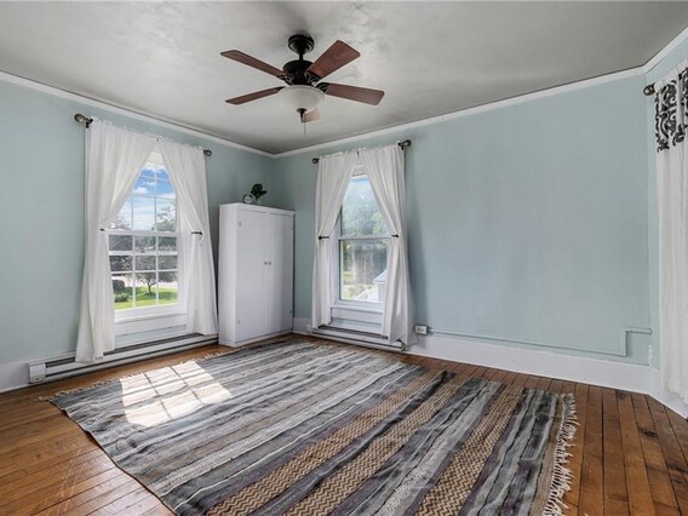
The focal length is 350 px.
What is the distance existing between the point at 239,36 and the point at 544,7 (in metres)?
1.99

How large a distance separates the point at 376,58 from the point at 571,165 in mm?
2018

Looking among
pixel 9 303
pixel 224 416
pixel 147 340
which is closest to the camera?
pixel 224 416

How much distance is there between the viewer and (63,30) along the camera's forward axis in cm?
237

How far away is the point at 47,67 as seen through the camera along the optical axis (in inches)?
111

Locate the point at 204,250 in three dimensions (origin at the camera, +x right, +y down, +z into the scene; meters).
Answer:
(-1.71, -0.10, 4.26)

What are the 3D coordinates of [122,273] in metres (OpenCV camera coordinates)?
(-2.37, 0.16, 3.73)

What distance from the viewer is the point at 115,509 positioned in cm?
156

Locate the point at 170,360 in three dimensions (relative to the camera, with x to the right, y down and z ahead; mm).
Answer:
(-1878, 1105, 3762)

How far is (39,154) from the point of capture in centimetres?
310

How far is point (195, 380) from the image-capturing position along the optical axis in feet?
10.3

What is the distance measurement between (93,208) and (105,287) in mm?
767

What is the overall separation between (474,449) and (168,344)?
3317 mm

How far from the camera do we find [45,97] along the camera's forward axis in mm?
3139

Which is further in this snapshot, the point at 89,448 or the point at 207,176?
the point at 207,176

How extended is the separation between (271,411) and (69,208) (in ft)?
8.87

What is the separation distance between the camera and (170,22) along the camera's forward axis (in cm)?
228

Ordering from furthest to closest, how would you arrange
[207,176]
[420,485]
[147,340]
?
[207,176], [147,340], [420,485]

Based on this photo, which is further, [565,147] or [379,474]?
[565,147]

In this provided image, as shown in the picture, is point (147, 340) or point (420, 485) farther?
point (147, 340)

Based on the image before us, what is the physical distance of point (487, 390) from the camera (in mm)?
2975

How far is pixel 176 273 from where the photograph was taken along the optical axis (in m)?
4.22

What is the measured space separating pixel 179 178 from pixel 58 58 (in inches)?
60.7
